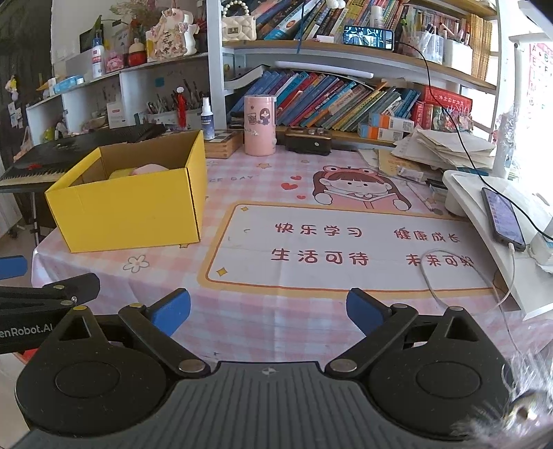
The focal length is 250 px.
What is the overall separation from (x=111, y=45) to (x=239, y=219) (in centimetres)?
118.6

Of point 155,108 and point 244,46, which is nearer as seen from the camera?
point 244,46

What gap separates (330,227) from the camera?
1.328 ft

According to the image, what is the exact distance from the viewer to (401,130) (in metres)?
0.693

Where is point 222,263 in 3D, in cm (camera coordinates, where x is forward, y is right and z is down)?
(33.9, -5.9, 4.5)

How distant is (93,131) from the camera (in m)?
0.961

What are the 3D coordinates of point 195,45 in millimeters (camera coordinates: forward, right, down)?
(664, -231, -601)

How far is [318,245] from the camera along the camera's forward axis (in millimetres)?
367

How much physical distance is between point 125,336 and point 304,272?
26.9cm

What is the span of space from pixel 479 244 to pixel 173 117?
104.7cm

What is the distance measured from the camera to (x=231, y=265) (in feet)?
1.094

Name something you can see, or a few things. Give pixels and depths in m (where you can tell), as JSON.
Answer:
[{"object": "dark case", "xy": [308, 139], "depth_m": 0.669}, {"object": "pink cylindrical holder", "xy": [260, 125], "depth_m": 0.625}, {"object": "white cable", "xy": [425, 277]}, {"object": "phone", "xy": [503, 219]}]

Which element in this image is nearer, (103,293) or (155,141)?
(103,293)

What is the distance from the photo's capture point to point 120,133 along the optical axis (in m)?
0.774

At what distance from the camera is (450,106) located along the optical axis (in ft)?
2.137

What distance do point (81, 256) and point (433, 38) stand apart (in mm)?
988

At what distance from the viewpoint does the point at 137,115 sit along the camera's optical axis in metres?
0.882

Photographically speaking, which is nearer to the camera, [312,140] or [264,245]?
[264,245]
